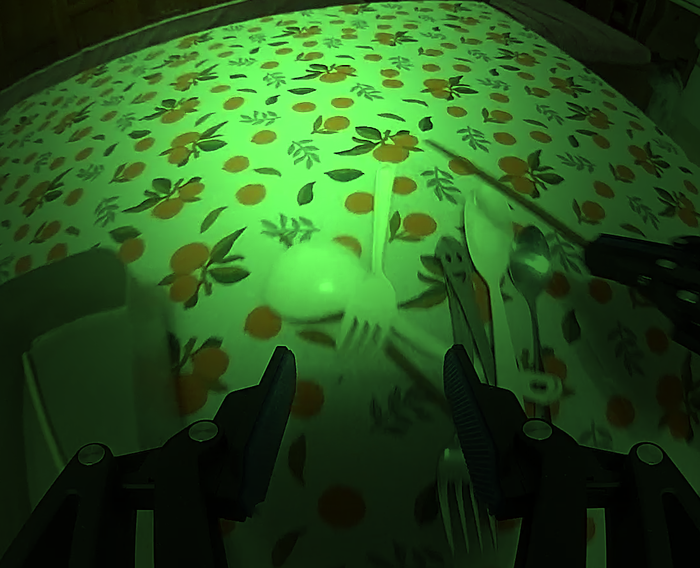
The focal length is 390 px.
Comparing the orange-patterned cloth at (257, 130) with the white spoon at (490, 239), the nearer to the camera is the white spoon.
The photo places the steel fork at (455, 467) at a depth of 6.6 inches.
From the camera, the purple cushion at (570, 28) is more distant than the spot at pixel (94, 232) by 18.2 inches.
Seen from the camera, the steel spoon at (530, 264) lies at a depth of 8.3 inches.
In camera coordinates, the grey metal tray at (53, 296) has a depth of 7.3 inches.
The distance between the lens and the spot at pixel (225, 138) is 12.0 inches.
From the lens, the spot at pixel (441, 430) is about 7.0 inches away.
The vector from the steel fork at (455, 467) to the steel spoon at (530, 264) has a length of 4.8 inches.
